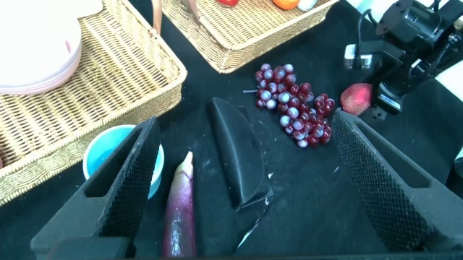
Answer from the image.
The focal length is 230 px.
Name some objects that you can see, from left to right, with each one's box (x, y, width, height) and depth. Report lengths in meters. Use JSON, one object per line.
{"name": "wicker basket", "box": [0, 0, 187, 205], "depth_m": 0.387}
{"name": "white bowl", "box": [0, 14, 82, 76], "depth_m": 0.326}
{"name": "blue bowl", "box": [82, 125, 82, 74], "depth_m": 0.254}
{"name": "wicker basket", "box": [162, 0, 176, 73], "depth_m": 0.489}
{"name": "purple eggplant", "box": [163, 152, 33, 105], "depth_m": 0.273}
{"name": "red grape bunch", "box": [255, 64, 81, 84], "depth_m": 0.403}
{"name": "red pomegranate", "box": [341, 83, 32, 33], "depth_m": 0.455}

